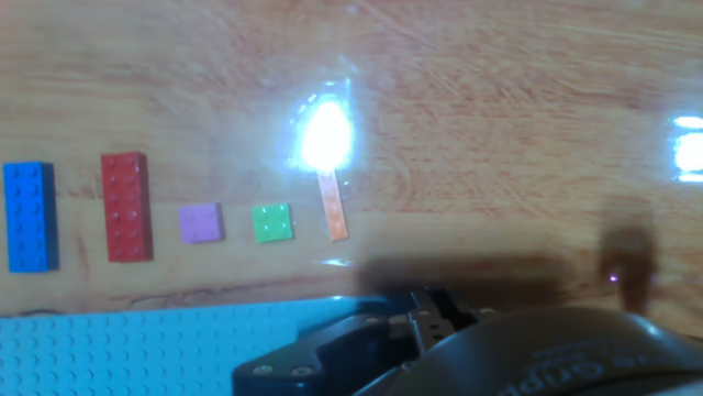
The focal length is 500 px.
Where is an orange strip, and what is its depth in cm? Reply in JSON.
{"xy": [333, 215], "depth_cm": 22.8}
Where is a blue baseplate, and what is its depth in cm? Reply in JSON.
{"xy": [143, 341], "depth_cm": 22.2}
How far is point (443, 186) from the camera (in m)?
0.229
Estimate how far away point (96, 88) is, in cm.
22.6
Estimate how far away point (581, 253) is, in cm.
23.1
